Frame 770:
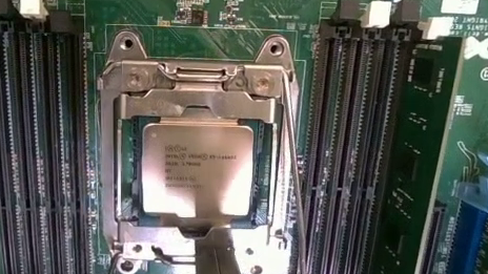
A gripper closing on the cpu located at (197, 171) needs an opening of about 4.3cm.
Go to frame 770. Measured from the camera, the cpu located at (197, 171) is 16.0cm away.
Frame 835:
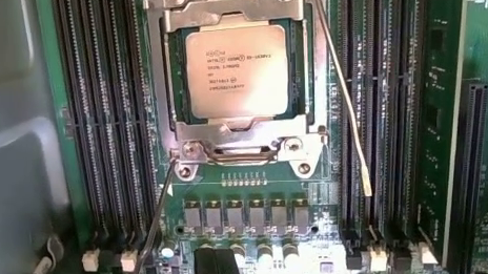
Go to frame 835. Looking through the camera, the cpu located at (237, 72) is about 17.8cm away.
